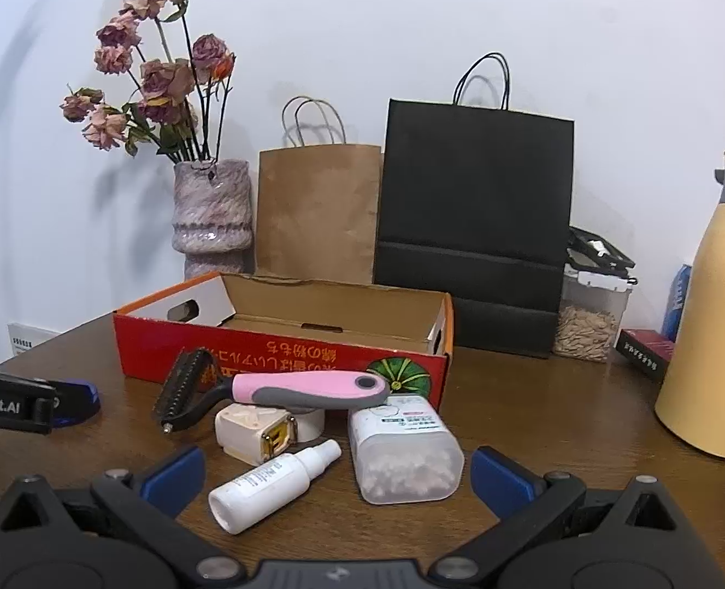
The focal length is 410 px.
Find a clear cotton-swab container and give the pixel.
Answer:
(404,453)

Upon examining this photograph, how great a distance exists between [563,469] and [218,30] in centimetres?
85.6

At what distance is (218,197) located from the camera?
0.578 metres

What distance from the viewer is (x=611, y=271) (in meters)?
0.476

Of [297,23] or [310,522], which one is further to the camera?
[297,23]

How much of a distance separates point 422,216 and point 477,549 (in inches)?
19.36

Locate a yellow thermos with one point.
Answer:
(721,314)

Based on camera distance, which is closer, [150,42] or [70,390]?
[70,390]

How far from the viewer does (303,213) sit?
605 mm

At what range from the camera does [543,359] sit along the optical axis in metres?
0.508

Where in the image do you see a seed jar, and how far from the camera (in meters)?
(590, 314), 0.500 meters

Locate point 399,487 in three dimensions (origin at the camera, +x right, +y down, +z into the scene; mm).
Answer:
(24, 117, 229)

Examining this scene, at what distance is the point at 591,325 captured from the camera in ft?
1.642

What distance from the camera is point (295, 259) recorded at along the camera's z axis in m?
0.617

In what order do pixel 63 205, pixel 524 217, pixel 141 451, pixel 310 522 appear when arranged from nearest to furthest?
pixel 310 522
pixel 141 451
pixel 524 217
pixel 63 205

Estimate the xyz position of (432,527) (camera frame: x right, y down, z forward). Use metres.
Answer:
(0.044, 0.139, 0.214)

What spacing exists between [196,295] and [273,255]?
0.540 feet

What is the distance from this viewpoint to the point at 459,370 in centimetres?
45.3

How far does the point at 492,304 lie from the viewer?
0.517 m

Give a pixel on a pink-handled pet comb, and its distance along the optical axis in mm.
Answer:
(306, 388), 272 mm

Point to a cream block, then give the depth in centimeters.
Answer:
(257,431), 25.3 centimeters

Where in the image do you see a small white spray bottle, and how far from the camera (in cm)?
(273, 483), 21.2 cm

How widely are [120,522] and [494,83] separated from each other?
0.680 metres
